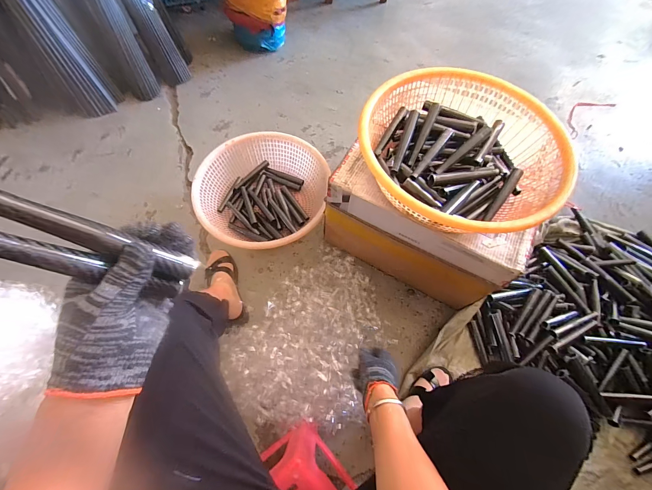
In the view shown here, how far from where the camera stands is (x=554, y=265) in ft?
2.663

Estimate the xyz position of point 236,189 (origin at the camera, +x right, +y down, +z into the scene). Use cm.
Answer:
(-29.6, -18.3, 93.2)

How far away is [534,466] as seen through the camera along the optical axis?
0.321 meters

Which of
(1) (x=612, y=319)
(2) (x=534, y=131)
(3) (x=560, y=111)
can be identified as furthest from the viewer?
(3) (x=560, y=111)

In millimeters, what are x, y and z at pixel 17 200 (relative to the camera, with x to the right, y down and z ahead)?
(-211, -30, 192)

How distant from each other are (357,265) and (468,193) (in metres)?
0.387

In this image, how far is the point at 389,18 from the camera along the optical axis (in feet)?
4.711

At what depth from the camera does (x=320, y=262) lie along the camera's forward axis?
0.847 metres

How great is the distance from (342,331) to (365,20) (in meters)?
1.490

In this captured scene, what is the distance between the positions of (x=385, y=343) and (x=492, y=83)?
0.667 meters

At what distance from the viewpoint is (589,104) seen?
1116 millimetres

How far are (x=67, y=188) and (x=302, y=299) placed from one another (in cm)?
89.9

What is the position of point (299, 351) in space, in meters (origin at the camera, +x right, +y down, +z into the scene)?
(-0.065, 0.261, 0.690)

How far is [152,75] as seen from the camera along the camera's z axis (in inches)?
44.04

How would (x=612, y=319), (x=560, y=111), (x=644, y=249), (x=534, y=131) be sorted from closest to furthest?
(x=534, y=131)
(x=612, y=319)
(x=644, y=249)
(x=560, y=111)

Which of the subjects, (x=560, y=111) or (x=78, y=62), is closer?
(x=78, y=62)

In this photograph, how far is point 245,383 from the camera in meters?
0.664

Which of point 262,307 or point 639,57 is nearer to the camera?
point 262,307

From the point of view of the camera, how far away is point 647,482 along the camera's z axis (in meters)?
0.650

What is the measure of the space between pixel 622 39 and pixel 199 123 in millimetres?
1895

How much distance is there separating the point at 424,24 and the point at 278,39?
0.729 m

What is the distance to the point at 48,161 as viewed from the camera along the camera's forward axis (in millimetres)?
991

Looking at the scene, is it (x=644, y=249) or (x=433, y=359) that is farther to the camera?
(x=644, y=249)
